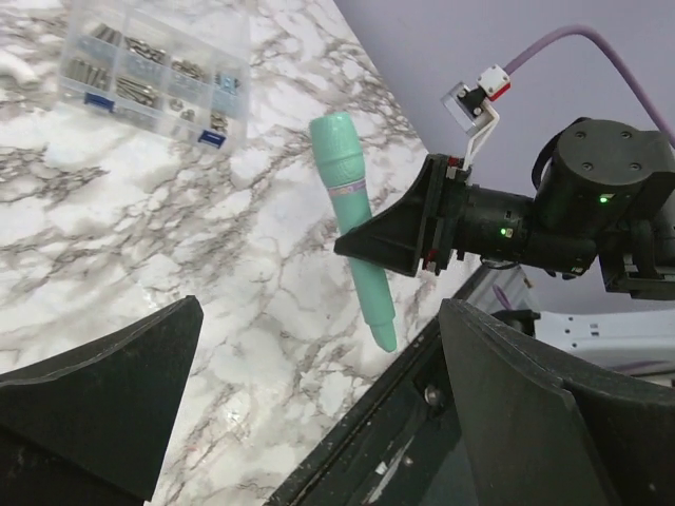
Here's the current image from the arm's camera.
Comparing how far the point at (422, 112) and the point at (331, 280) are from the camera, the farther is the point at (422, 112).
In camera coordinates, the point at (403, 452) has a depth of 53.1 centimeters.
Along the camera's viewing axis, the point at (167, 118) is 45.4 centimeters out.
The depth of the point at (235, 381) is 43.8 centimeters.
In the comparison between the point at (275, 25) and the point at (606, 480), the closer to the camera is the point at (606, 480).
